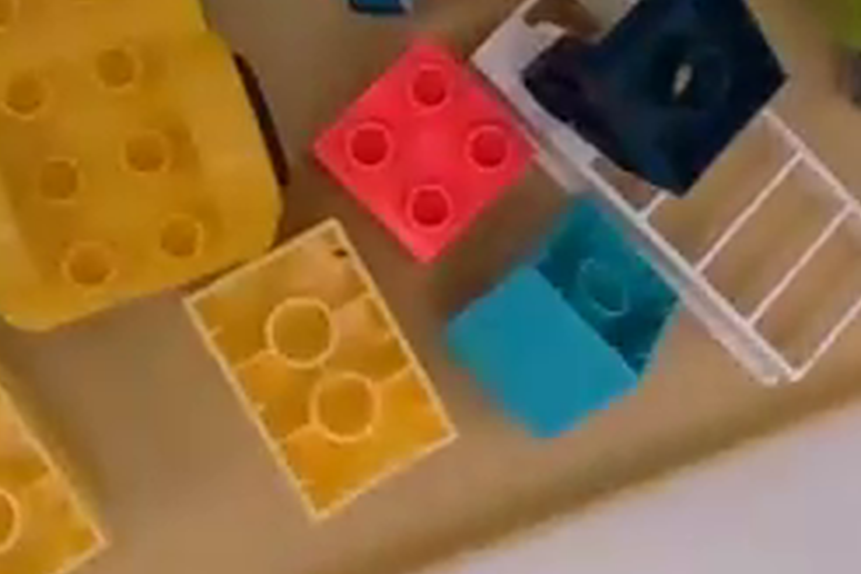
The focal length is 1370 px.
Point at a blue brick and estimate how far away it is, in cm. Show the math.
Pixel: (561, 341)
Edges: (494, 400), (642, 256)
Apparent size = √((642 − 494)² + (400 − 256)²) = 206 px
Physical size ≈ 4.2 cm
Depth = focal length × physical size ÷ apparent size = 1370 × 4.2 ÷ 206 = 27.9 cm
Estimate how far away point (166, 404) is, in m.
0.27
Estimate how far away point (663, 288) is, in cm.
28.5
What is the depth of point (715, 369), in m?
0.30
